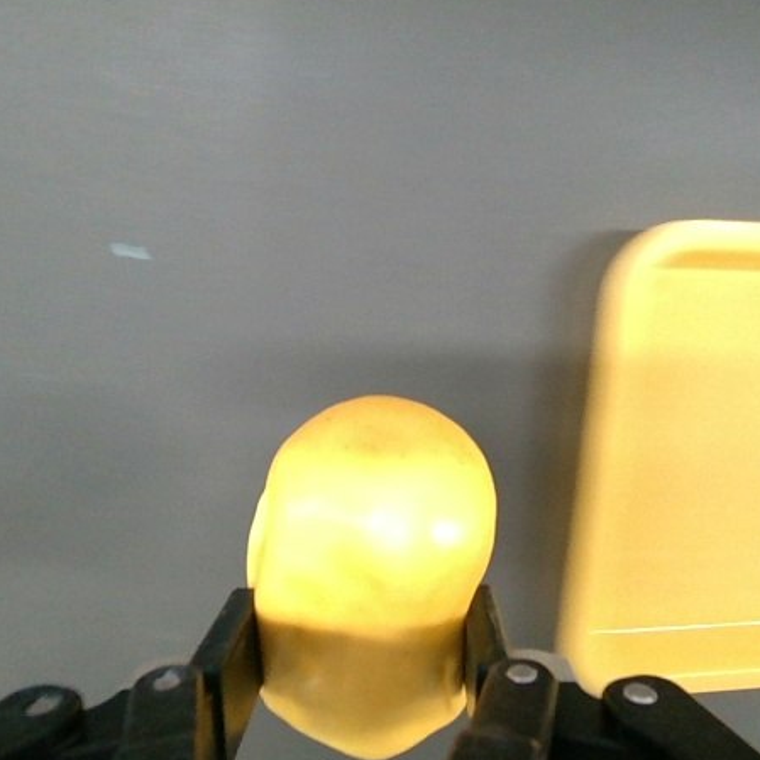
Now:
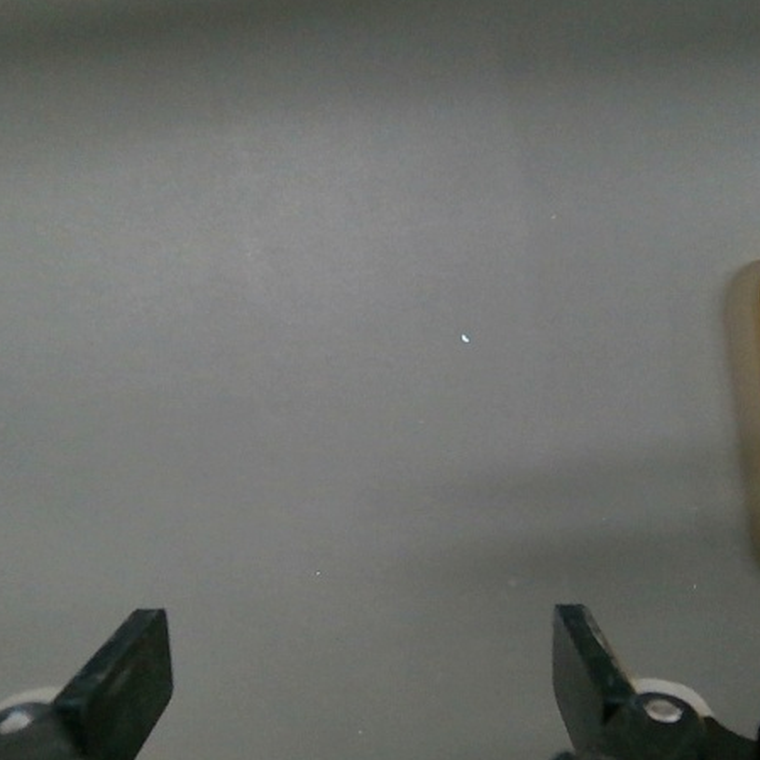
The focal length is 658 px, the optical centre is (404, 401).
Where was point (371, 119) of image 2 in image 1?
out of view
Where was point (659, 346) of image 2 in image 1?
[446, 327]
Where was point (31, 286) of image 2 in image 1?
out of view
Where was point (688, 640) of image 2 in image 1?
hidden
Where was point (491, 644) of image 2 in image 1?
hidden
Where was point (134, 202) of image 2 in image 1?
out of view
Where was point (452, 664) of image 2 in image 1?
hidden
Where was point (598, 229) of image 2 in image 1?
[389, 113]
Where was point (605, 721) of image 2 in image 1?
on the gripper
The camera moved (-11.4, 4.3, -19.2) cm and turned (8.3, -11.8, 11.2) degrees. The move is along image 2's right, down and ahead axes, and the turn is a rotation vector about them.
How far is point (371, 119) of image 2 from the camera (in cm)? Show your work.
Match in image 1: out of view, so can't triangulate
Estimated depth ≈ 50.0 cm
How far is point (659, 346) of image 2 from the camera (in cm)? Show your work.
Match in image 1: (446, 327)
Lens distortion: small
Without the rotation = (446, 327) rotated by (-8.3, 11.8, -11.2) degrees = (578, 401)
Shift in x = 578 - 659 = -81 px
Pixels from centre = 578 - 404 = 174 px
Depth = (focal length · move right - pixels from centre · move ahead) / shift = (658 · (-11.4) - 174 · (-19.2)) / (-81) = (-7501.2 - (-3340.8)) / (-81) = -4160.4 / (-81) = 51.4 cm
